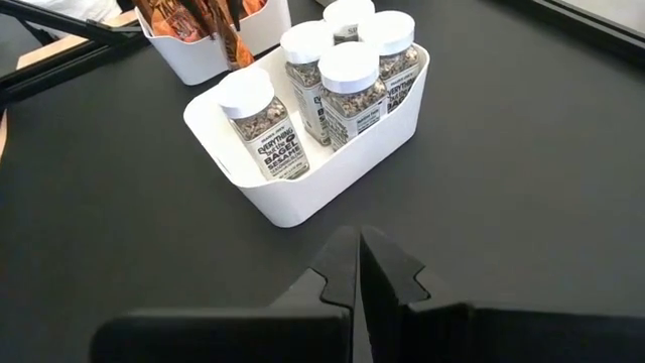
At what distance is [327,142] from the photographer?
1.052 ft

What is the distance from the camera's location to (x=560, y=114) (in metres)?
0.304

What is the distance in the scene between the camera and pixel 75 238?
341 millimetres

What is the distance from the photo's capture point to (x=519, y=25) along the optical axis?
1.274 feet

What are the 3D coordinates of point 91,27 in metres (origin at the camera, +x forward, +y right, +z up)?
(0.513, -0.371, 0.248)

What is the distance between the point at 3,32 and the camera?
7.345 feet

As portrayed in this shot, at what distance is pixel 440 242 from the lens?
258 millimetres

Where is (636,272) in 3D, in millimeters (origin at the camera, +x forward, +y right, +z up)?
(218, 212, -61)

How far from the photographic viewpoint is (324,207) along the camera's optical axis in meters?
0.296

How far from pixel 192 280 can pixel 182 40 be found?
0.305m

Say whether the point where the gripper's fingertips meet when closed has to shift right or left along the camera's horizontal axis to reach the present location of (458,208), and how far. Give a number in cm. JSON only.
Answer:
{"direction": "right", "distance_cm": 10.2}

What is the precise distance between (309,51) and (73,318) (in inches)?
12.18

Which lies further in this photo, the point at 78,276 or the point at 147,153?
the point at 147,153

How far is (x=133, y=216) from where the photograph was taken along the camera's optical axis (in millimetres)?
340

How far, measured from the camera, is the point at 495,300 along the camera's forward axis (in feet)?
0.741

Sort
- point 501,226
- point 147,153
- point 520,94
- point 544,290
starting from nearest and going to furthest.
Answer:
point 544,290 → point 501,226 → point 520,94 → point 147,153

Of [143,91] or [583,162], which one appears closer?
[583,162]

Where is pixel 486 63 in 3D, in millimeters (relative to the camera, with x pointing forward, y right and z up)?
(364, 184, 135)

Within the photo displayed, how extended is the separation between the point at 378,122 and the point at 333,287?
0.687 ft

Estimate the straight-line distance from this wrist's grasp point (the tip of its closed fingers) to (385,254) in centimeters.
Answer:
2.9

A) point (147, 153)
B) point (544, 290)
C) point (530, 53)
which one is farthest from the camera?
point (147, 153)

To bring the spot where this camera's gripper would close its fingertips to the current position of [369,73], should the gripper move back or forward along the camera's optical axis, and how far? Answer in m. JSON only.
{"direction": "forward", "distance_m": 0.111}

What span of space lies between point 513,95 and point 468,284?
0.208 m

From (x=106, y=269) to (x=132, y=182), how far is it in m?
0.106

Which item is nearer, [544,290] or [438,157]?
[544,290]

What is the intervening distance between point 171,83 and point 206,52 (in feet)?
0.273

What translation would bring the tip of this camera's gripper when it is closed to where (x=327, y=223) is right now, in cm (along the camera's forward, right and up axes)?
(17.8, -0.7, -1.7)
